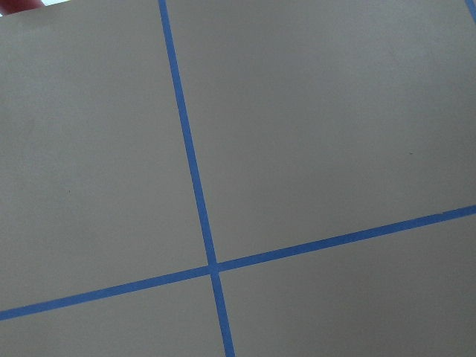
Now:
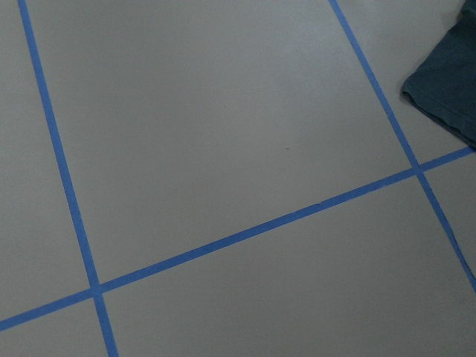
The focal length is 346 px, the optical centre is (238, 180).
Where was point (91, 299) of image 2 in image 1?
[209, 275]
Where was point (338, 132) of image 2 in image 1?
[466, 142]
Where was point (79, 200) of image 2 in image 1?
[203, 182]
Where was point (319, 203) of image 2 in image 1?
[440, 213]
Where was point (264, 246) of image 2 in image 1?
[379, 249]
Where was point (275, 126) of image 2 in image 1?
[400, 130]
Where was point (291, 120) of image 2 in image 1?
[417, 125]
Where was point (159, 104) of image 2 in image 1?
[284, 97]
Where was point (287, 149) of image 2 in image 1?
[410, 154]
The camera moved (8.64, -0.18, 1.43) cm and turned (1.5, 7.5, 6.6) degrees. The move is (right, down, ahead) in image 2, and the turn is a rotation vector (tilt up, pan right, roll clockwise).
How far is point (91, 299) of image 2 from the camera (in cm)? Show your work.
In image 1: (209, 275)
Lens distortion: small
With the camera's turn undone = (209, 275) rotated by (-1.5, -7.5, -6.6) degrees = (174, 292)
Disparity in x = 174 - 91 = 83 px
Pixels from centre = 174 - 238 = -64 px
Depth = (focal length × move right - pixels from centre × move ahead) / disparity = (346 × 8.64 - (-64) × 1.43) / 83 = (2989.44 - (-91.52)) / 83 = 3080.96 / 83 = 37.1 cm
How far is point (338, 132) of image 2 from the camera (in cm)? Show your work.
In image 1: (466, 142)
Lens distortion: small
With the camera's turn undone = (466, 142) rotated by (-1.5, -7.5, -6.6) degrees = (401, 132)
Disparity in x = 401 - 338 = 63 px
Pixels from centre = 401 - 238 = 163 px
Depth = (focal length × move right - pixels from centre × move ahead) / disparity = (346 × 8.64 - 163 × 1.43) / 63 = (2989.44 - 233.09) / 63 = 2756.35 / 63 = 43.8 cm
